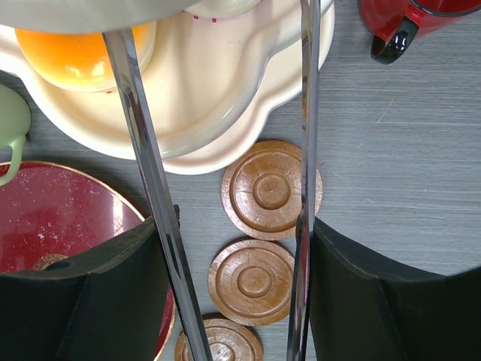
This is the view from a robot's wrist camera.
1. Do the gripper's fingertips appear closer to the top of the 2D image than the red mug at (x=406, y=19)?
No.
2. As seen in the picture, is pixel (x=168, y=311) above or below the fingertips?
In the picture, pixel (x=168, y=311) is below the fingertips.
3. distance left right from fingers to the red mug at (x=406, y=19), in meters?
Taken left-right from the claw, the red mug at (x=406, y=19) is located 0.126 meters right.
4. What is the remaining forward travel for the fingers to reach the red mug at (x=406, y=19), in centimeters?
The axial distance from the jaws to the red mug at (x=406, y=19) is 15.1 centimeters.
